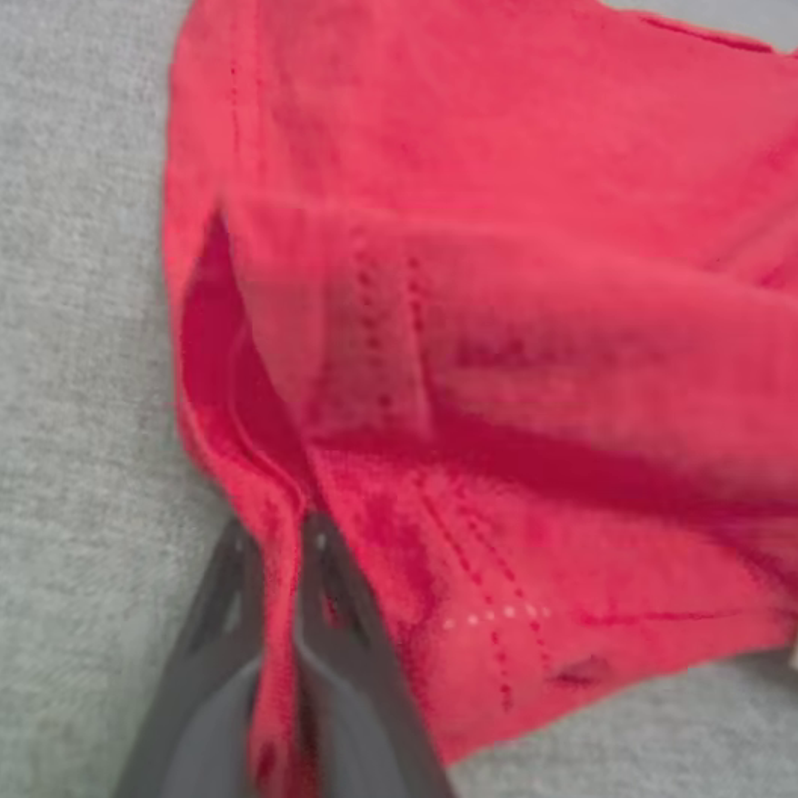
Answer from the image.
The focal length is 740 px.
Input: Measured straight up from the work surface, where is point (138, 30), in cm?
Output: Its height is 0.0 centimeters.
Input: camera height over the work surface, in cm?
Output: The camera is at 9.5 centimeters.
